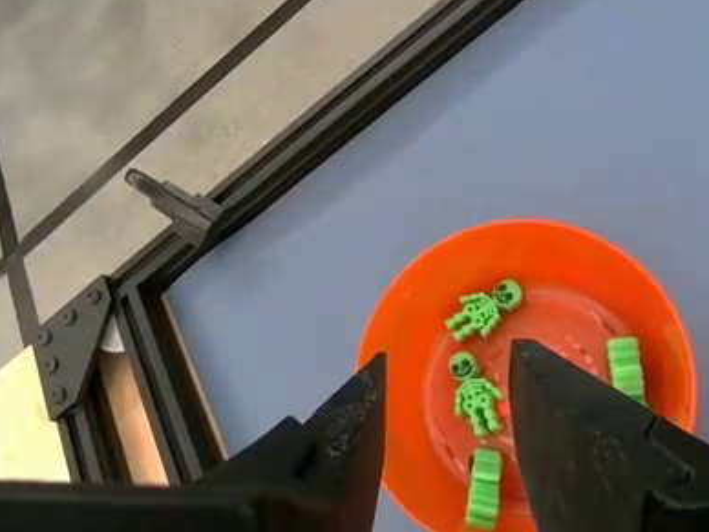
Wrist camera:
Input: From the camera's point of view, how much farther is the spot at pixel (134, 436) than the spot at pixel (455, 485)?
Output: approximately 3.2 inches
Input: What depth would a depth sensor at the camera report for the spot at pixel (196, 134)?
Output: approximately 63.7 inches
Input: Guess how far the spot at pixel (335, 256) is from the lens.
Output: approximately 12.0 inches
